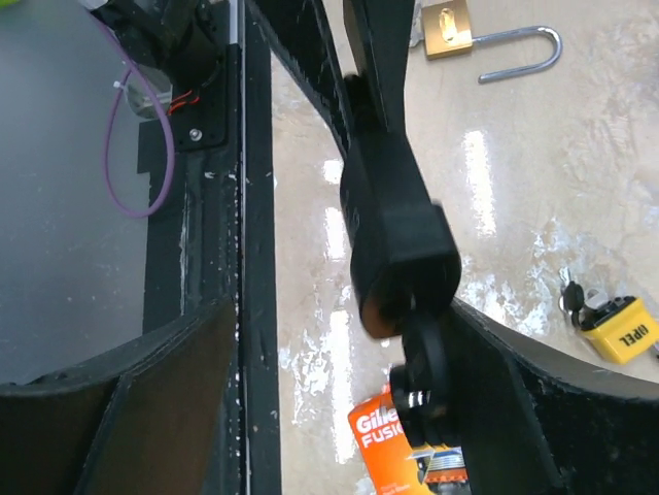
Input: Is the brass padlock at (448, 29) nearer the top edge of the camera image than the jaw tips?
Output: yes
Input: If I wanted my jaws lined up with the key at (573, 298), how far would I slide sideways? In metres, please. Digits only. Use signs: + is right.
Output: +0.194
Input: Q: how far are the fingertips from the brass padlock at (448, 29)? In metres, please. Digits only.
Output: 0.369
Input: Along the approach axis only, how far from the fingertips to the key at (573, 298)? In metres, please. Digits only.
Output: 0.100
